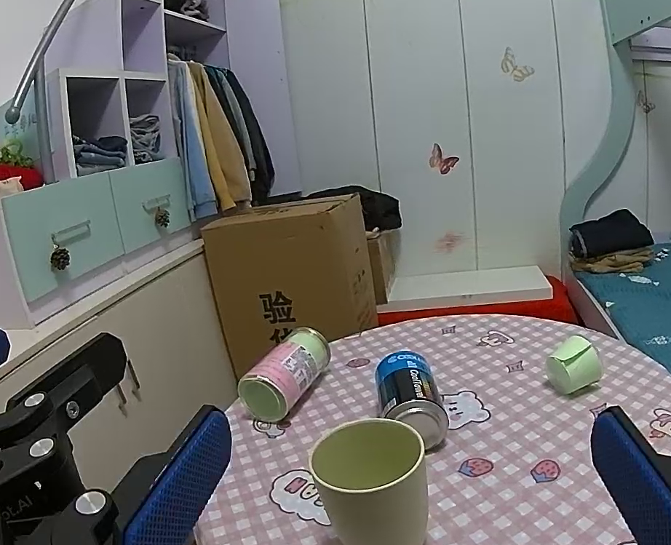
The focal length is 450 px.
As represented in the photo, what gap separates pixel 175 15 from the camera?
4.553ft

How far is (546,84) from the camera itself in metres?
1.608

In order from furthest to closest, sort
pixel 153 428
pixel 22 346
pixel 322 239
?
1. pixel 322 239
2. pixel 153 428
3. pixel 22 346

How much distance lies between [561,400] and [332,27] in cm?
179.3

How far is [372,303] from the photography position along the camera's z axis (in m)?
1.595

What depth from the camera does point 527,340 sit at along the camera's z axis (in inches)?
23.57

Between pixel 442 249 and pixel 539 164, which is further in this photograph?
pixel 442 249

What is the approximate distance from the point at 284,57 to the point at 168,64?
0.562 m

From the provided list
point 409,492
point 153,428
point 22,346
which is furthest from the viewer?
point 153,428

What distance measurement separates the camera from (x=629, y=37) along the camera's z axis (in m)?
1.280

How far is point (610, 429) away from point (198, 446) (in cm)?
10.0

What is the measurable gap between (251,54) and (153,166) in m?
0.790

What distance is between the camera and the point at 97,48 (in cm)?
113.6

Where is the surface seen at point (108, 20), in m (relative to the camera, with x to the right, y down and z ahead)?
(-0.739, -0.771, 1.106)

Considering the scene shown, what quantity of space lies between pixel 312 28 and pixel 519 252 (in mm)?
1351

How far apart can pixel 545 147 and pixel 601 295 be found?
27.82 inches

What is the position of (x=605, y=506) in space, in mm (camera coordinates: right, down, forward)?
(218, 197, 287)

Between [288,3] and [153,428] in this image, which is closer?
[153,428]

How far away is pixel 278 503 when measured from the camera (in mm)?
385

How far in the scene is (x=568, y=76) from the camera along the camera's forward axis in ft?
5.154

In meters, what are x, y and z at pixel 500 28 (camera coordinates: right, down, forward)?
(0.647, -1.032, 1.584)

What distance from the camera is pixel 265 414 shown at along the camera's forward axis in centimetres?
52.2

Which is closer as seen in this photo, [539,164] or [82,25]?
[82,25]
